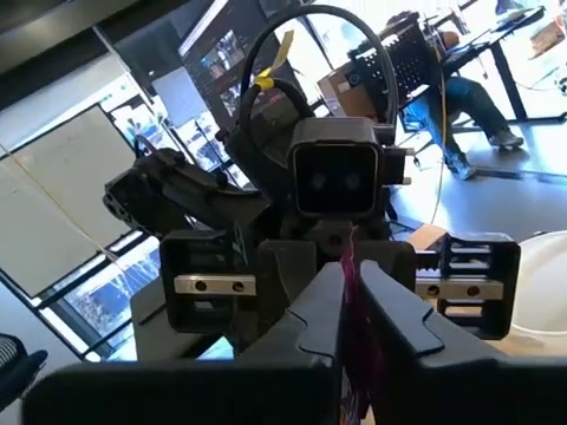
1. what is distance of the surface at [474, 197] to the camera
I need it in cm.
254.6 centimeters.
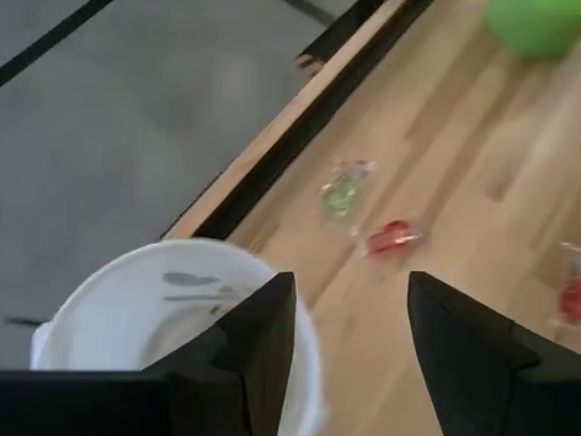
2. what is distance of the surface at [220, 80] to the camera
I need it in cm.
148.1 centimeters.
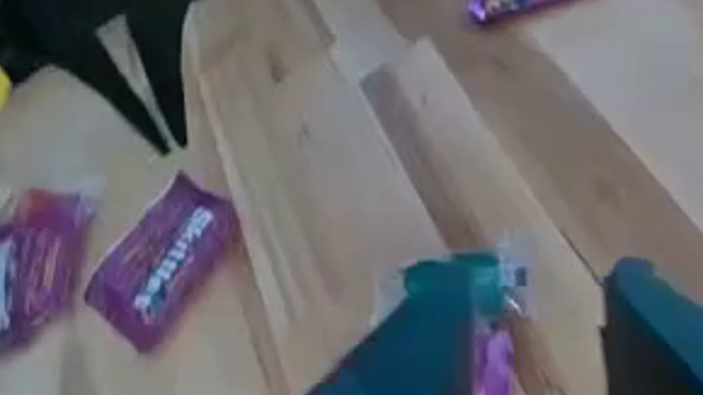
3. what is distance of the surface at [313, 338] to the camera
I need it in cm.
35.3 centimeters.
